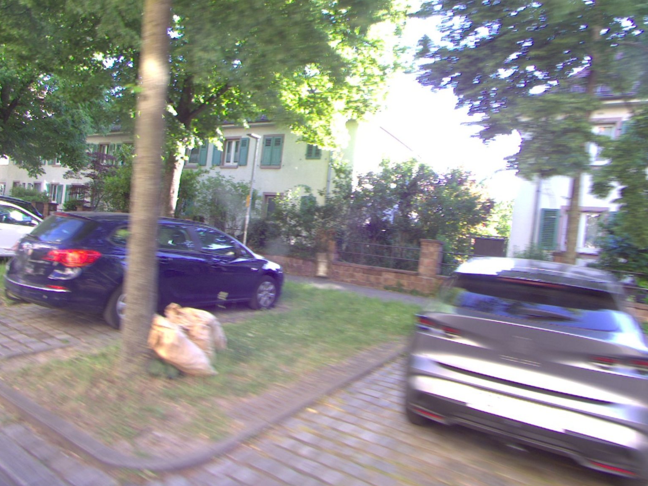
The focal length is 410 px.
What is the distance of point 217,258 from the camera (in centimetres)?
665

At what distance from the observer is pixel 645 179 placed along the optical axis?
7502 millimetres

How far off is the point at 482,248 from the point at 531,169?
31.4 feet

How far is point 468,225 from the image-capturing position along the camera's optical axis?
17489mm

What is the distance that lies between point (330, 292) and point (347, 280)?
318 cm

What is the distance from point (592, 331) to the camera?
258 centimetres

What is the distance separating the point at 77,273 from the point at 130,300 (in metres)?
0.73

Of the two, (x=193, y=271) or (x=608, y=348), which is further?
(x=193, y=271)

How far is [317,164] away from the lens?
61.8 ft

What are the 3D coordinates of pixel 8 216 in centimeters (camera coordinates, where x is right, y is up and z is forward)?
(-816, 65, 1078)

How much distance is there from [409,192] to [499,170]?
443 inches

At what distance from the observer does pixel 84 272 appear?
4.93m

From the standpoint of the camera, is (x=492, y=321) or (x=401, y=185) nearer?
(x=492, y=321)

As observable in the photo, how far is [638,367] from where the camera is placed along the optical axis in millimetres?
2485

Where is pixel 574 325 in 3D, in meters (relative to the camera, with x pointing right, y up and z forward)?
(1.59, -0.51, 2.61)

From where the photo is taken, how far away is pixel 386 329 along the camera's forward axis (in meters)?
6.86

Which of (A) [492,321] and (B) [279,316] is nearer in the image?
(A) [492,321]

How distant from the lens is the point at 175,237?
620 cm

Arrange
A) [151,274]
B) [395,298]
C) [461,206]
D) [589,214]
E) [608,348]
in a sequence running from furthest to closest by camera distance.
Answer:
[461,206]
[589,214]
[395,298]
[151,274]
[608,348]

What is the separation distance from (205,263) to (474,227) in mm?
14870

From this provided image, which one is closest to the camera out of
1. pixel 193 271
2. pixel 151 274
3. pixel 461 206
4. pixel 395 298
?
pixel 151 274

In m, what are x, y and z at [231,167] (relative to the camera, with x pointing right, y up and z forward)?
(-4.79, 3.73, 21.60)

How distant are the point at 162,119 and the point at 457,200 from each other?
527 inches
